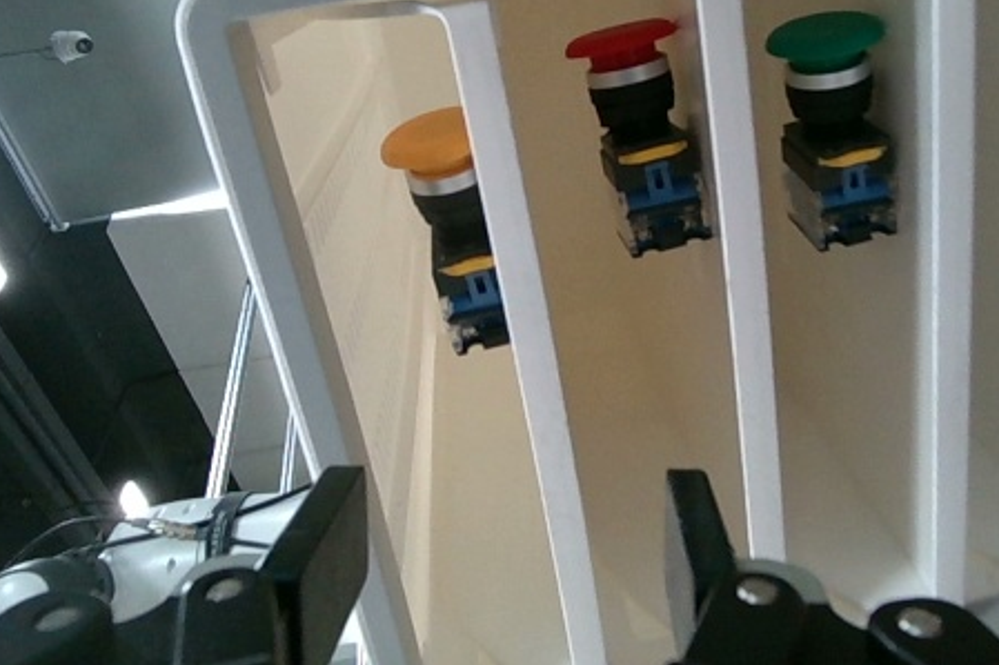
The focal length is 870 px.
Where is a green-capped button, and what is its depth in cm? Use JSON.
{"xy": [822, 43], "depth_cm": 28.6}
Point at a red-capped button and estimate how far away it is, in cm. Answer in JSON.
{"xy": [619, 47], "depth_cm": 28.7}
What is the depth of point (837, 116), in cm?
29.2
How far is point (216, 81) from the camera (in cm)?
21.3
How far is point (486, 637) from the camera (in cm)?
31.9
